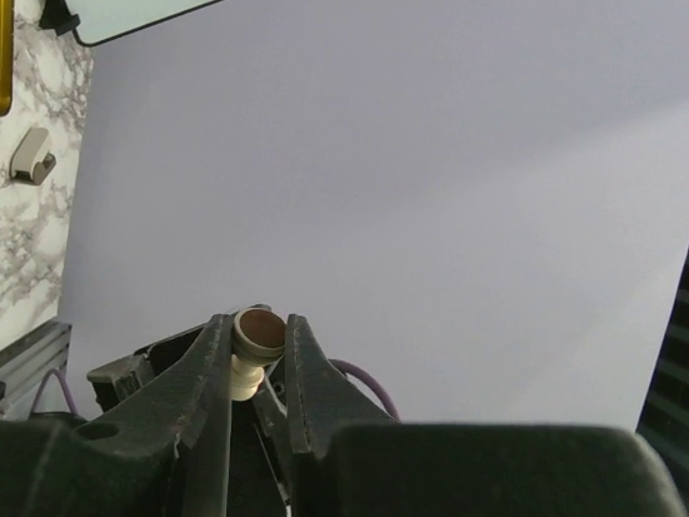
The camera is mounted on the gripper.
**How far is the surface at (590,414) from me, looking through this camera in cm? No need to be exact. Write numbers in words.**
Ninety-three centimetres.

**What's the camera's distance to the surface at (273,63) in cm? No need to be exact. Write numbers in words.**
Eighty centimetres.

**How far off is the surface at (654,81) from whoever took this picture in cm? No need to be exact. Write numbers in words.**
Eighty-six centimetres.

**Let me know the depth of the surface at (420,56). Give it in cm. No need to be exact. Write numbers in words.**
Eighty-three centimetres.

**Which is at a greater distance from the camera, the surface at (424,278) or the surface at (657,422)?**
The surface at (657,422).

